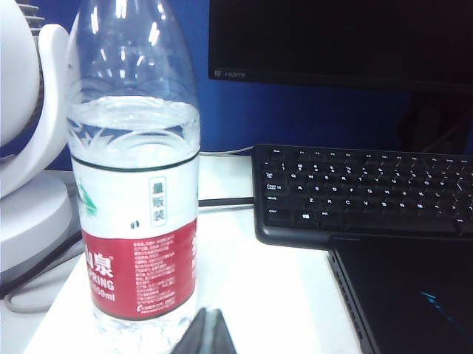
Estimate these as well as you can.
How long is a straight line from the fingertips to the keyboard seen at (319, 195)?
The keyboard is 27.3 centimeters away.
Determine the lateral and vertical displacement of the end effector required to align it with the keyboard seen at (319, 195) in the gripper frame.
Move 8.8 centimeters to the right and 10.7 centimeters down.
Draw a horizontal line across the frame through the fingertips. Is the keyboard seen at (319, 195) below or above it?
In the frame, the keyboard seen at (319, 195) is above the fingertips.
